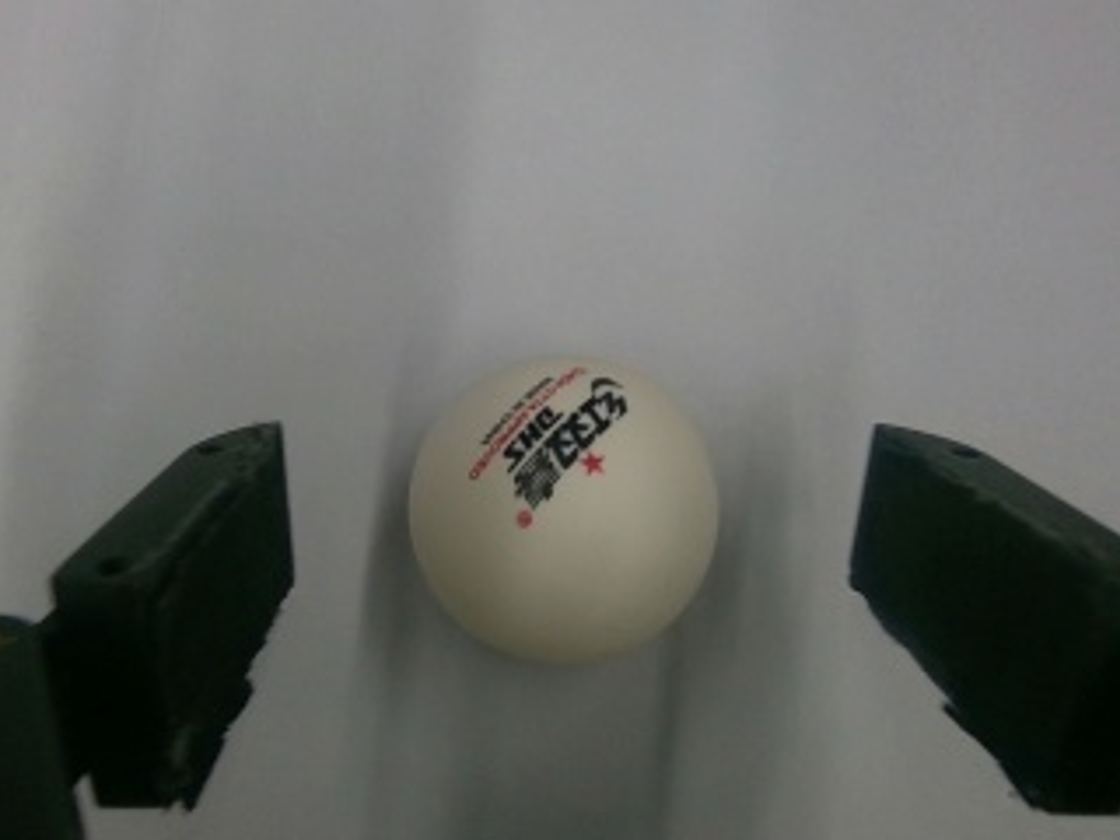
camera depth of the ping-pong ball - 8.4 centimetres
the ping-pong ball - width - 3.8 centimetres
